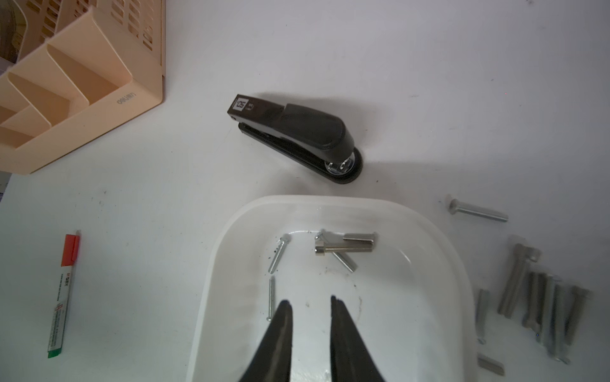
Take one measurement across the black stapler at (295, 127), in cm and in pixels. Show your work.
Real span: about 14.7 cm
Opposite edges: (237, 95), (362, 164)
Apparent span = sqrt((362 - 237)^2 + (164 - 95)^2) = 143 px
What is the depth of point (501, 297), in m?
0.150
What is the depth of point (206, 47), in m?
0.321
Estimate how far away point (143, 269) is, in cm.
25.7
